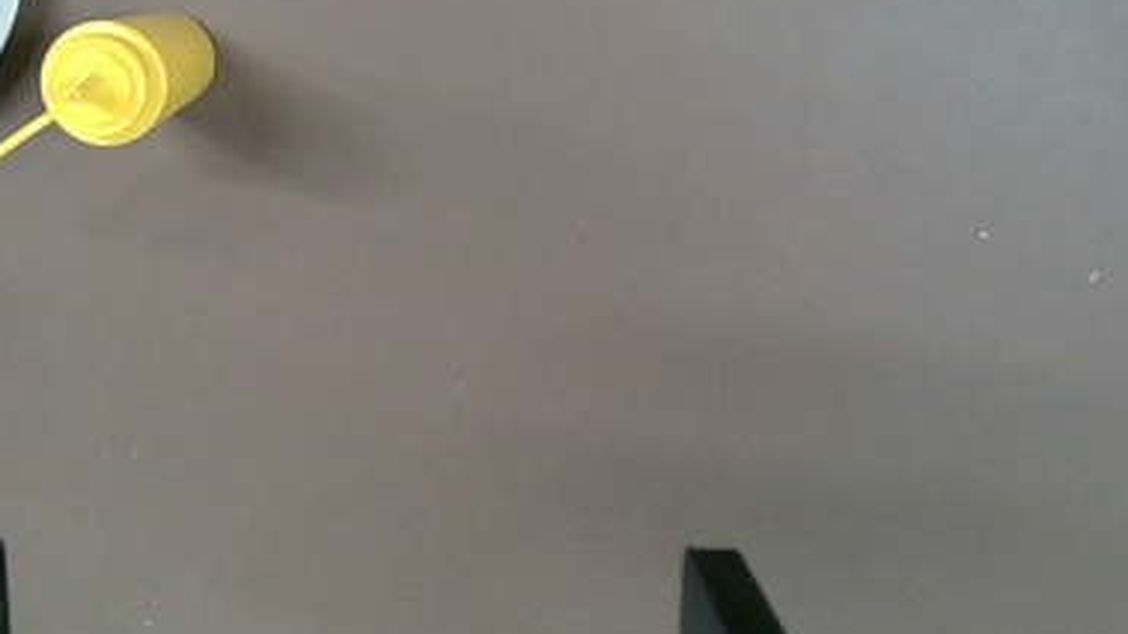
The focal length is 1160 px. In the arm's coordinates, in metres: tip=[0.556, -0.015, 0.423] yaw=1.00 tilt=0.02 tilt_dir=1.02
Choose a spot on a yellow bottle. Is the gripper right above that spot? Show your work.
Yellow bottle: at (129, 81)
Going straight down, the gripper lands at: (387, 175)
Gap right in the image ≈ -0.093 m
Gap up in the image ≈ 0.057 m
Image right, in the arm's axes = (cos(yaw), sin(yaw)) = (cos(1.00), sin(1.00)) = (0.540, 0.841)
Image up, in the arm's axes = (-sin(yaw), cos(yaw)) = (-0.841, 0.540)
Move = gap right × image right + gap up × image up = -0.093 × (0.540, 0.841) + 0.057 × (-0.841, 0.540) = (-0.098, -0.047) m
New position = tip + move = (0.556, -0.015) + (-0.098, -0.047) = (0.458, -0.062) m
Length of the move = √((-0.098)² + (-0.047)²) = 0.109 m
Lined up (within 0.02 m)? 0.109 ≥ 0.02, so no
